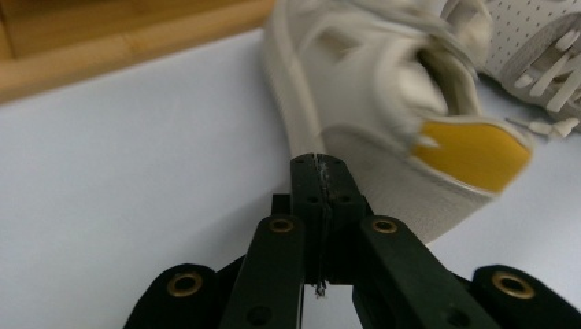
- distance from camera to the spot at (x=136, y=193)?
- 141 millimetres.
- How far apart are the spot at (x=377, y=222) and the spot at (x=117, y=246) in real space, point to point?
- 112 millimetres.
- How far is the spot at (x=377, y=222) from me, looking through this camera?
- 74 millimetres.
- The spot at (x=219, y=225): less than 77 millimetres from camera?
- No.
